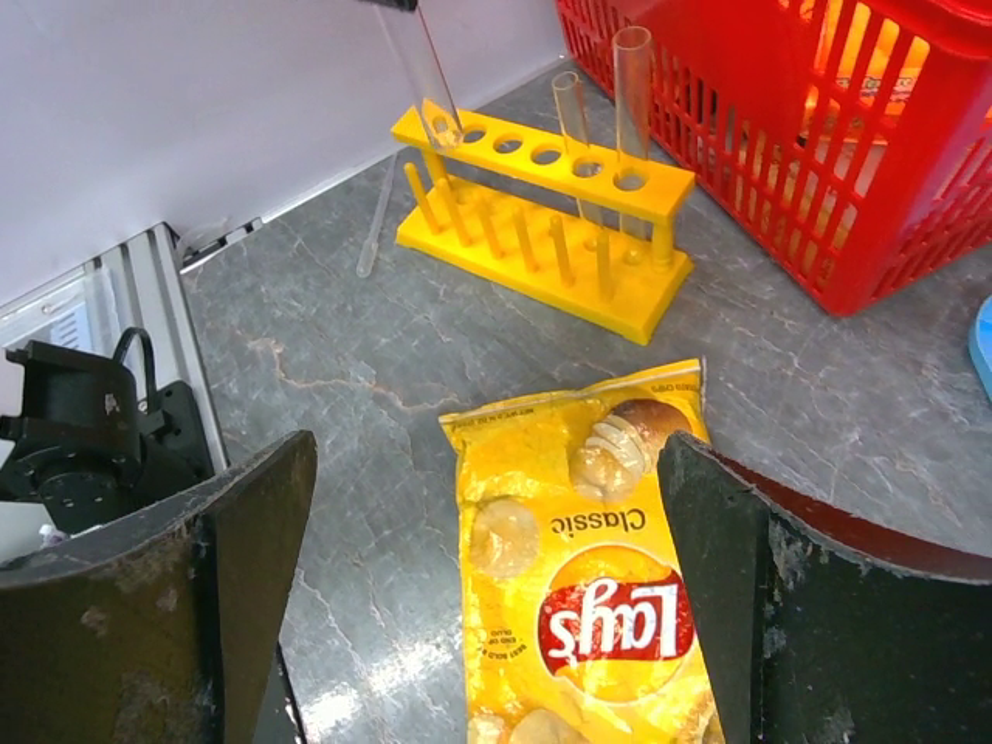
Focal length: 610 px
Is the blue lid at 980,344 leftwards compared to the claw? no
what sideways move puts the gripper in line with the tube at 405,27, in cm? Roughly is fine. 3cm left
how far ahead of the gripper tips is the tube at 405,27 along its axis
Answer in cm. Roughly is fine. 21cm
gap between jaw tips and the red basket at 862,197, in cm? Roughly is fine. 27cm
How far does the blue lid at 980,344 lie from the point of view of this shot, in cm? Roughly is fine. 36cm
